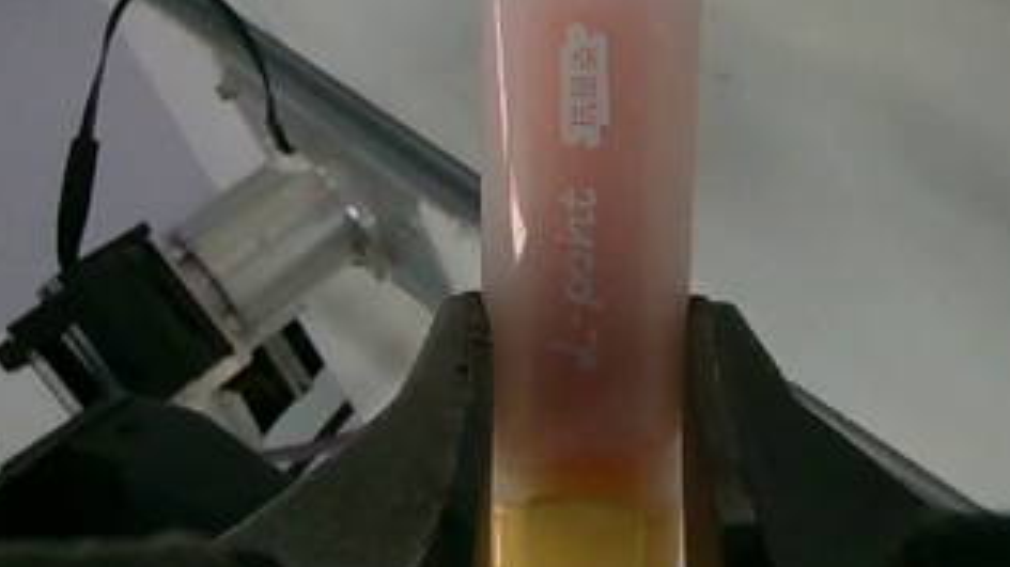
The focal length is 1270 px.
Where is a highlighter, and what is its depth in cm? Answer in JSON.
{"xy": [591, 27], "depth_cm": 13.2}
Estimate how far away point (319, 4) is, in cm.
50.1
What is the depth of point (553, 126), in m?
0.135
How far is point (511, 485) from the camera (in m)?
0.141
